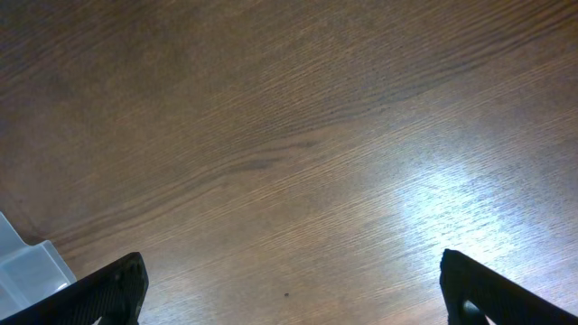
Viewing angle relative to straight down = 15 degrees
